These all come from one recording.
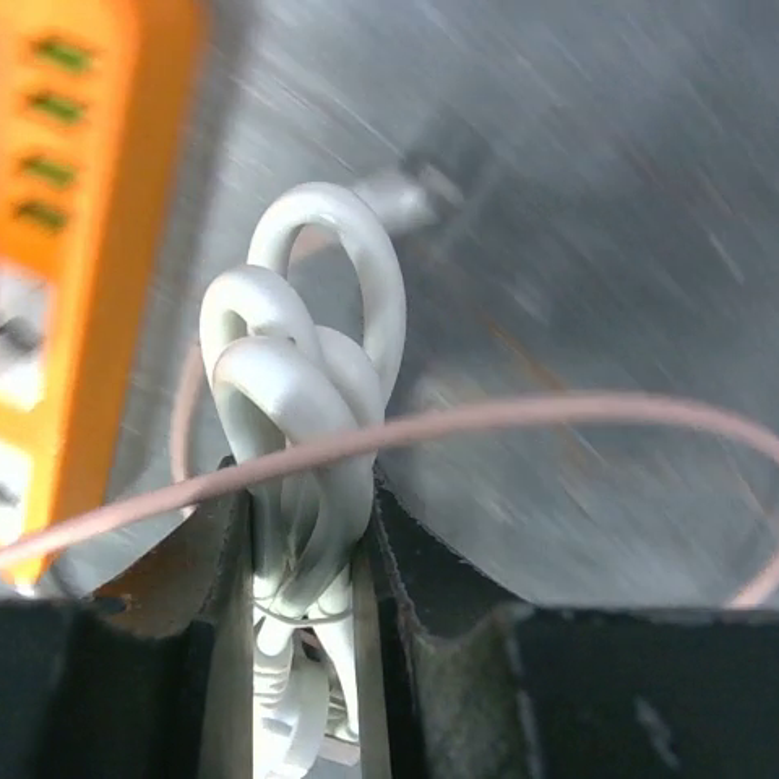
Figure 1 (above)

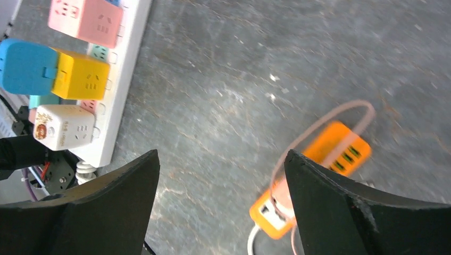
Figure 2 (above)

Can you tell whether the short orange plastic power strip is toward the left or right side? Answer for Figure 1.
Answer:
left
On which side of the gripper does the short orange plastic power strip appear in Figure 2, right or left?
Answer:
right
